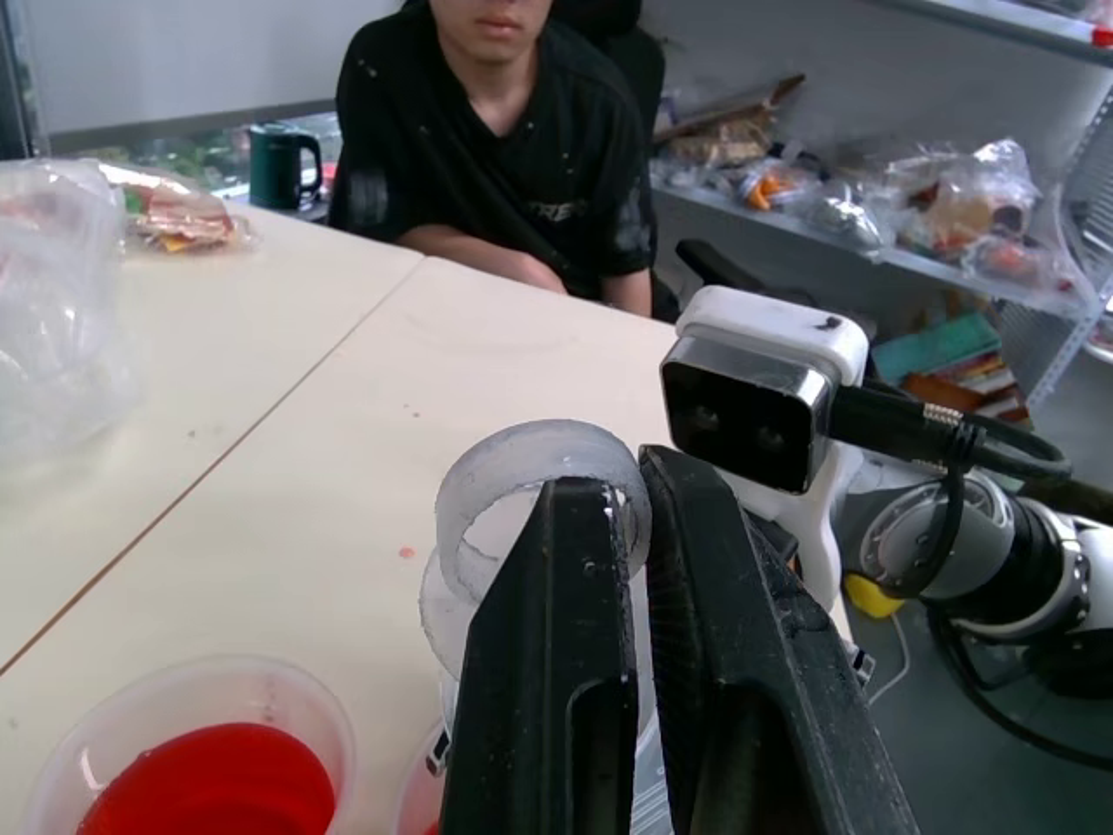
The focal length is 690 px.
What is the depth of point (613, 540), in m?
0.074
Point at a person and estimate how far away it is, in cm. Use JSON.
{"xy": [494, 140], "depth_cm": 88.6}
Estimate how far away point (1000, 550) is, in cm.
26.4
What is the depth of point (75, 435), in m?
0.373
